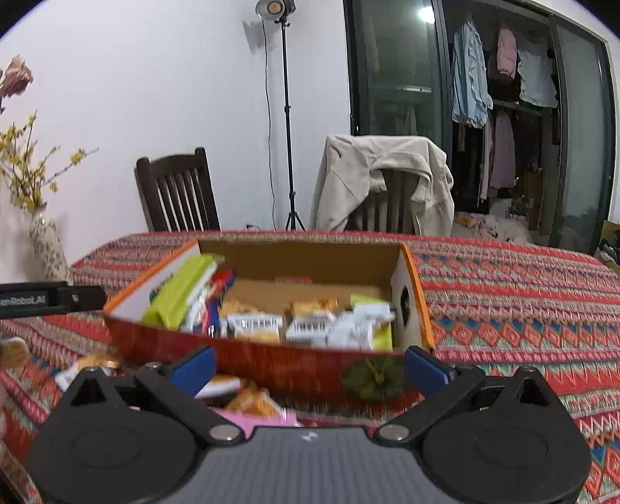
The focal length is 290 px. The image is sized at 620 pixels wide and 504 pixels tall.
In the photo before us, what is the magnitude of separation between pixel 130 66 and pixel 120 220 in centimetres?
54.4

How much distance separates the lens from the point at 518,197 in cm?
298.0

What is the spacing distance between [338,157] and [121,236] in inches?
33.80

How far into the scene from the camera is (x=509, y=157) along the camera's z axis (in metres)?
2.52

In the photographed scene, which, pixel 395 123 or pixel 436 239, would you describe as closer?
pixel 436 239

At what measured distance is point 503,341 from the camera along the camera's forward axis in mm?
292

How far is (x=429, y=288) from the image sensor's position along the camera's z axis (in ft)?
1.37

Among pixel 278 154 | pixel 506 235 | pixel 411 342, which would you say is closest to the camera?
pixel 411 342

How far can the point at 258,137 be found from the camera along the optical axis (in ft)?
5.26

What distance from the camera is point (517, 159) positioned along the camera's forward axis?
2667 mm

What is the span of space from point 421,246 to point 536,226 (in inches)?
144.39

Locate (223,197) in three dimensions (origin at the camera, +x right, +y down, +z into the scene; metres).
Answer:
(-0.437, -0.409, 1.348)

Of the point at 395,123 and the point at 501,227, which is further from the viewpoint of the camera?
the point at 501,227

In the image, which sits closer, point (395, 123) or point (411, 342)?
point (411, 342)

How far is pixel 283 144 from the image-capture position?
168.4cm

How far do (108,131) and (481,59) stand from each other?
2736 millimetres

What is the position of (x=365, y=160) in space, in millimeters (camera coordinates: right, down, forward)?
(218, -474, 1067)

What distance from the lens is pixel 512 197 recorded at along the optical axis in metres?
2.98

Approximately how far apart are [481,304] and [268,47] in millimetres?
1880

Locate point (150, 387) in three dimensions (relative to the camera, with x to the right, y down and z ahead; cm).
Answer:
(-4.7, 3.1, 7.1)

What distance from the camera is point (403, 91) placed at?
1.63 m

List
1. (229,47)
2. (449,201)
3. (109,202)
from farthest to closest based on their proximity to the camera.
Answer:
(229,47) > (449,201) > (109,202)

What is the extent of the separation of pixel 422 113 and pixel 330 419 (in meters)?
2.09
